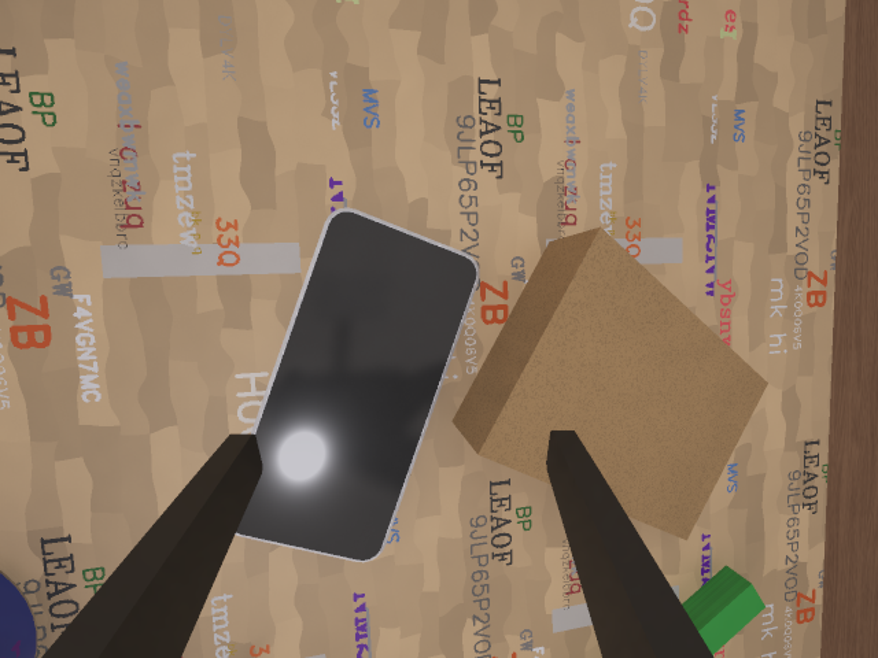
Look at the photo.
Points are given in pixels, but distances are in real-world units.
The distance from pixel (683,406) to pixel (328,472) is 17.8 cm.
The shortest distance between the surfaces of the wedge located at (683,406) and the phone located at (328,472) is 1.3 cm.
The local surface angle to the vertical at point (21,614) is 0 deg.
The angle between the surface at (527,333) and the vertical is 0 deg.
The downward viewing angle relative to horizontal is 78 deg.
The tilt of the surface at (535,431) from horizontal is 16 deg.
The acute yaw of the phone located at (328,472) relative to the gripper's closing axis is 70 deg.
